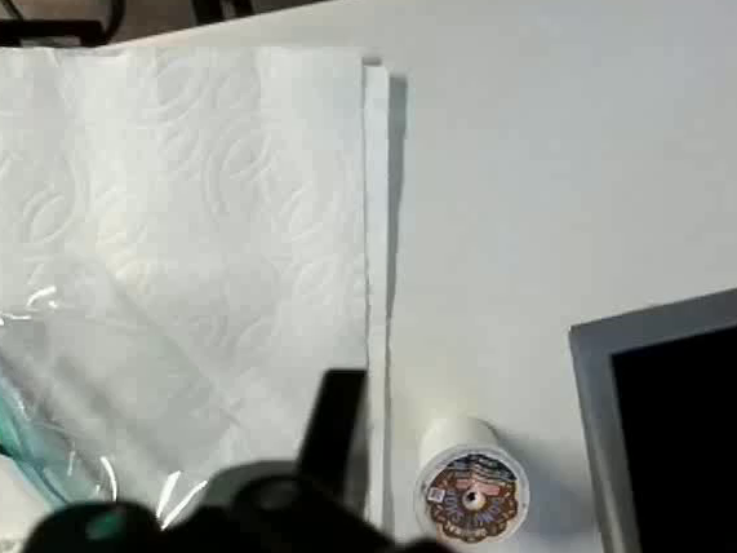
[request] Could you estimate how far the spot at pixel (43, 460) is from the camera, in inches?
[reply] Approximately 16.1 in.
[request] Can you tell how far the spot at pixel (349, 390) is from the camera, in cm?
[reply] 14.7 cm, roughly.
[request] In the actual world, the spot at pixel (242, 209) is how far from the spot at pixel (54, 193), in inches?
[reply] That's roughly 2.9 in.
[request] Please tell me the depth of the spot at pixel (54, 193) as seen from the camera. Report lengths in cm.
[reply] About 39.0 cm from the camera.
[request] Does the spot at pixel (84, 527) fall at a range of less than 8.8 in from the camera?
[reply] Yes.
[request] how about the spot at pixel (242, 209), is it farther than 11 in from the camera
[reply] Yes.
